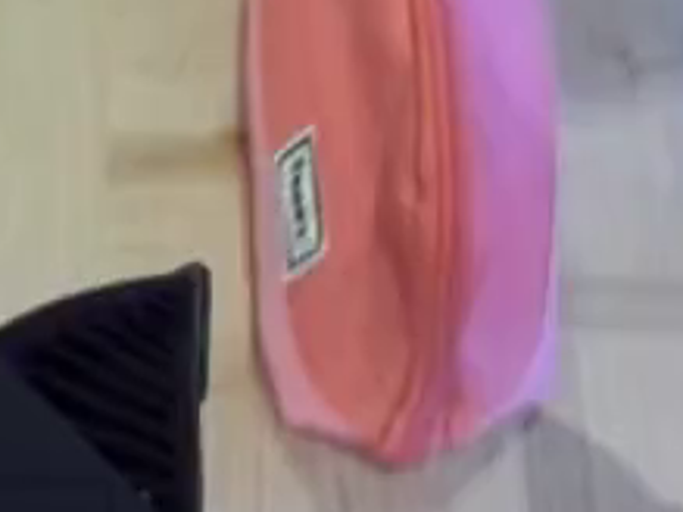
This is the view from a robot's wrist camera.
- For this photo, is point (388, 64) or point (57, 295) closer to the camera?
[a] point (57, 295)
[b] point (388, 64)
- [b]
- Tell me how far into the scene point (73, 7) sits, measured from the camera.
[a] 0.35 m
[b] 0.10 m
[c] 0.19 m
- [a]
- depth of point (310, 51)
[a] 0.15 m
[b] 0.29 m
- [b]
- At what distance from the camera does point (590, 410) appear?
[a] 0.32 m
[b] 0.10 m
[c] 0.05 m
[d] 0.18 m
- [a]
- Depth estimate for point (157, 85), please.
[a] 1.41 m
[b] 0.34 m
[c] 0.88 m
[d] 0.55 m
- [b]
